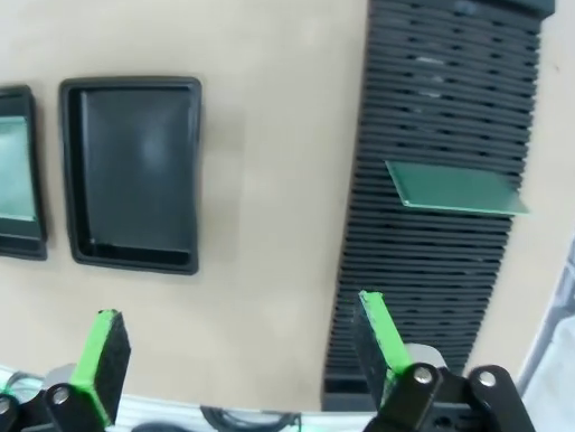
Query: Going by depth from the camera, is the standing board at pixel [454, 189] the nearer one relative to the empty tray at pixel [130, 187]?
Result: yes
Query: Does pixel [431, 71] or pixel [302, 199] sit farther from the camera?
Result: pixel [302, 199]
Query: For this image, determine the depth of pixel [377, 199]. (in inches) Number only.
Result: 14.8
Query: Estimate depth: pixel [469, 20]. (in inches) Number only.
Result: 12.4
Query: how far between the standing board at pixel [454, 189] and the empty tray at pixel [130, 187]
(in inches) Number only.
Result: 12.0
